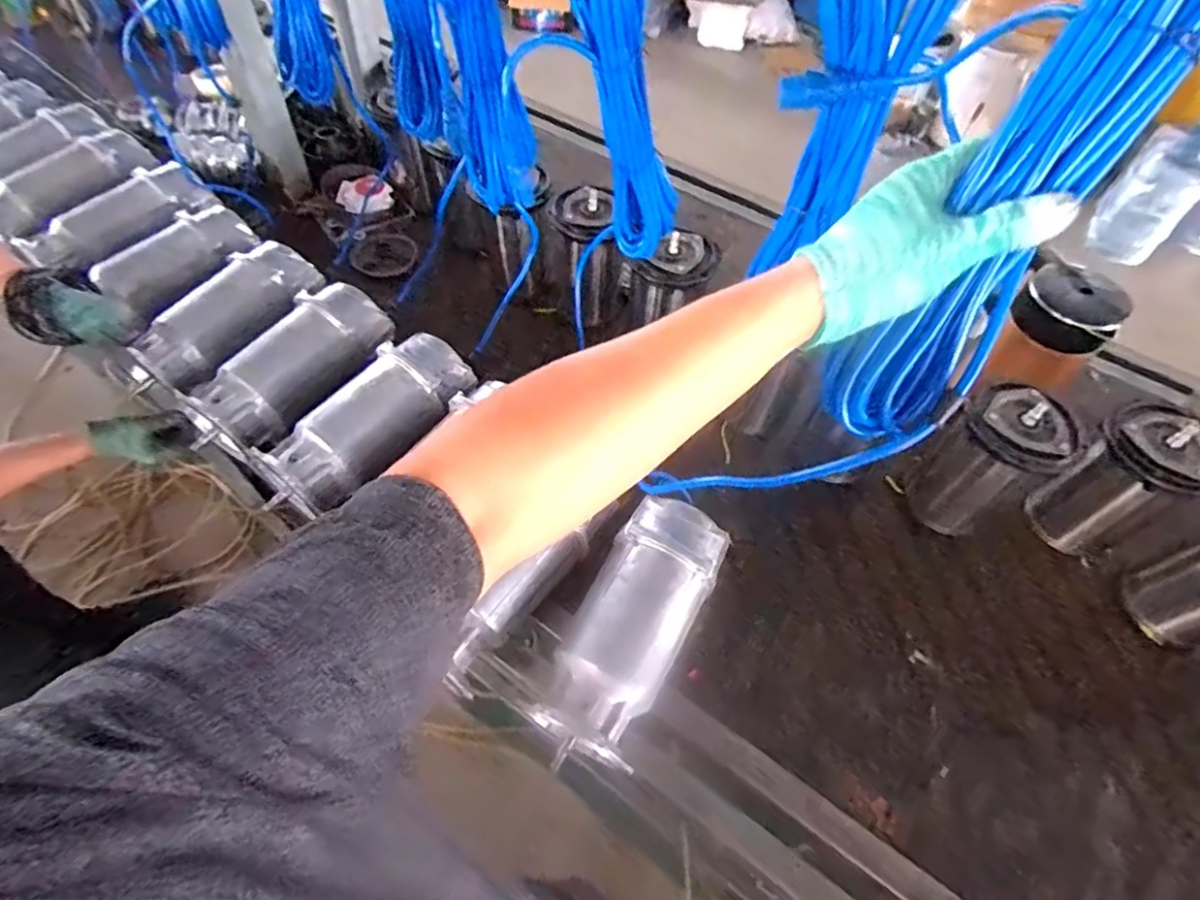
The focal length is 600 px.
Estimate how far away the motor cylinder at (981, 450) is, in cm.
81.5
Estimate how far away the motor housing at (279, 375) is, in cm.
92.2
